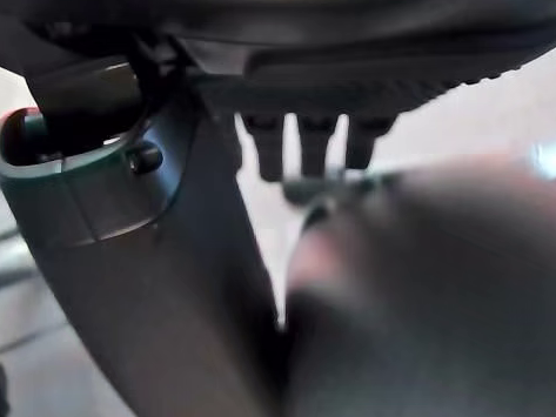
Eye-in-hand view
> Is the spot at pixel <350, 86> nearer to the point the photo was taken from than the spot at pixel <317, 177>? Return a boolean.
True
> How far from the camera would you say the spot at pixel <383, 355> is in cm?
Approx. 6.6 cm.
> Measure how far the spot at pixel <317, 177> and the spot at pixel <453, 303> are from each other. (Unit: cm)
Approx. 9.5 cm.
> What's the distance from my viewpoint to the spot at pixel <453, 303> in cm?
Approx. 6.7 cm.
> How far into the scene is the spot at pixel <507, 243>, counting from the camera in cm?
Approx. 7.0 cm.
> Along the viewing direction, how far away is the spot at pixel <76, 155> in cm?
Approx. 5.4 cm.
